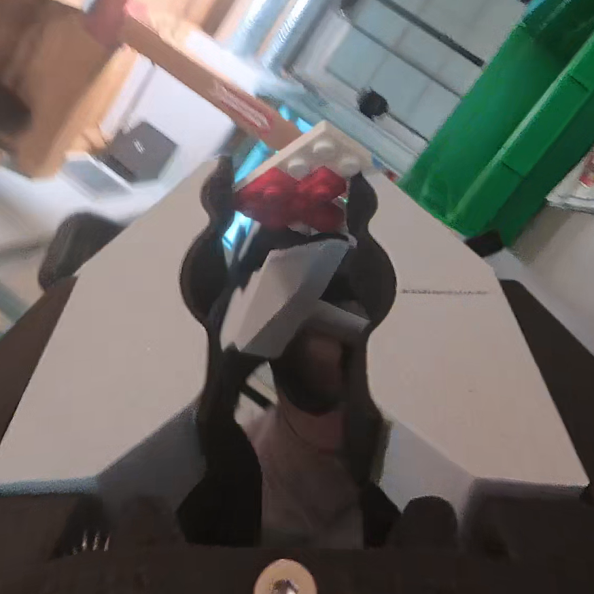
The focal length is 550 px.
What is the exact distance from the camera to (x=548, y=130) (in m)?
0.387

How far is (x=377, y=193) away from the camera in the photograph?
0.116 meters

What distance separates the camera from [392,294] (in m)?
0.093

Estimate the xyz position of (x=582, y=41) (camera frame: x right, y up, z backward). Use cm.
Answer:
(27.3, 25.1, -49.5)

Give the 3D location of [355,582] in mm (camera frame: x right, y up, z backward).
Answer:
(5, -25, -56)

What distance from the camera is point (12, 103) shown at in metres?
3.326

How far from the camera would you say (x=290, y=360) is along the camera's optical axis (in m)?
0.215

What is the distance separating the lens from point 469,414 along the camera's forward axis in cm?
7.4

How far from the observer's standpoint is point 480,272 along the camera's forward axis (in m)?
0.097

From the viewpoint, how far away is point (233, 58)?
14.765ft

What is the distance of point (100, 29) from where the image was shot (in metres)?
3.129
